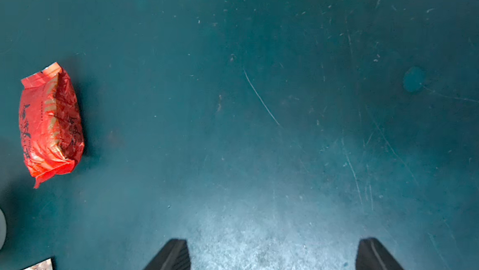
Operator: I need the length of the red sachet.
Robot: 9.2 cm
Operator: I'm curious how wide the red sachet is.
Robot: 5.3 cm
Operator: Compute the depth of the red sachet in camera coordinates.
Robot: 24.5 cm
